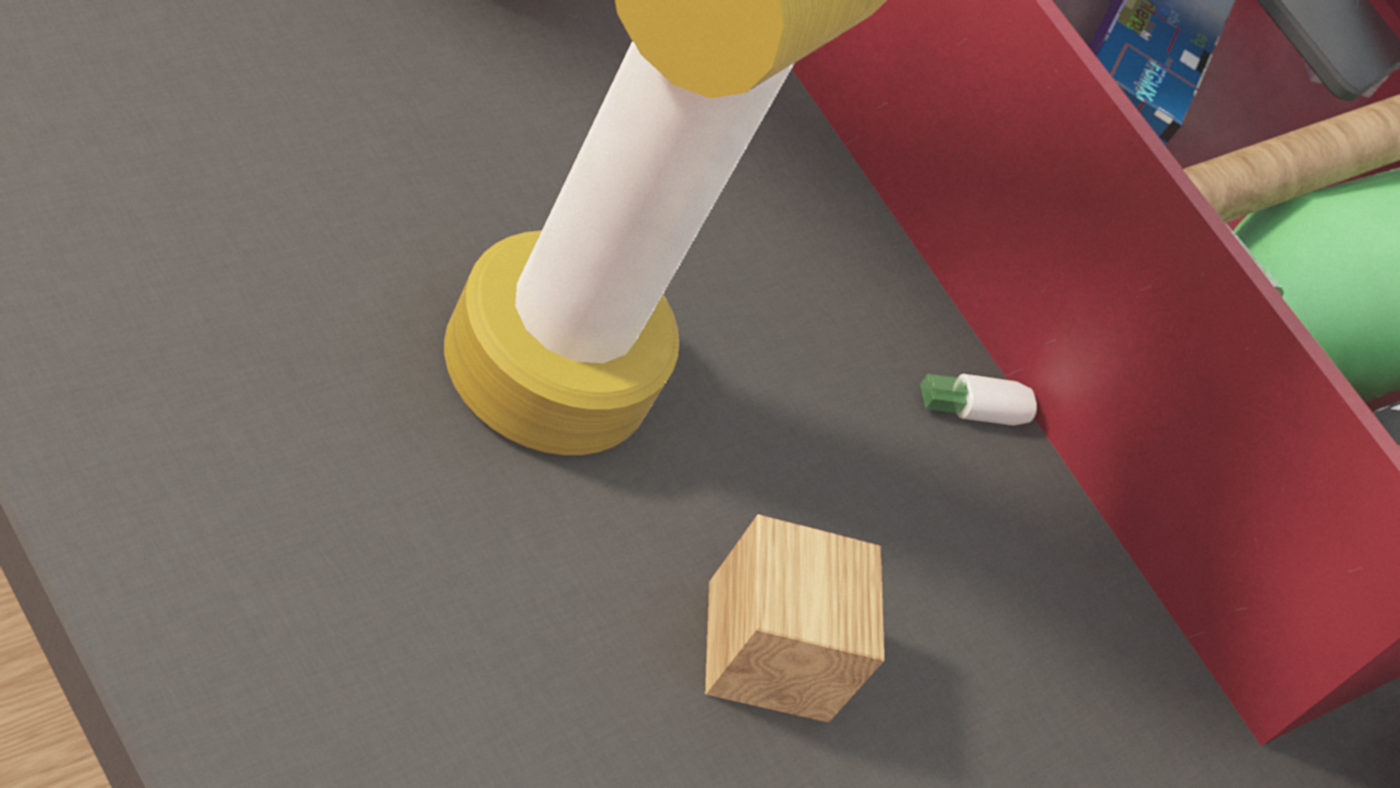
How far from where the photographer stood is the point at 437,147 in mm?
731

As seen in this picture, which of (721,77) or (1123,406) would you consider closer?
(721,77)

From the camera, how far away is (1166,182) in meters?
0.686

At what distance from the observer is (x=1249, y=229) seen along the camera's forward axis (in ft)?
2.573

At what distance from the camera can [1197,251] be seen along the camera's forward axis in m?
0.682

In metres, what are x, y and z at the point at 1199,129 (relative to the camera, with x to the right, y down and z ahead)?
(0.231, -0.122, 0.914)

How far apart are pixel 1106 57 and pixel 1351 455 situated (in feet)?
0.862

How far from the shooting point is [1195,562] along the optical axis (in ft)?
2.341

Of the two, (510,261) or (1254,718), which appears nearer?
(510,261)

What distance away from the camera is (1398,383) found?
78.4 cm

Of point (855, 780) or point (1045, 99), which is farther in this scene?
point (1045, 99)

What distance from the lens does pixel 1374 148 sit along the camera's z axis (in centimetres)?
78.2

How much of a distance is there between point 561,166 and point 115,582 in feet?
0.824

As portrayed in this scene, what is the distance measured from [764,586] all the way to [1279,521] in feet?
0.629

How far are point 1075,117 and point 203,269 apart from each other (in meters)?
0.311

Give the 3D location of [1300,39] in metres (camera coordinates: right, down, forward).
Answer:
(0.257, -0.152, 0.846)

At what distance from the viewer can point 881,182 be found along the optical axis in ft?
2.640
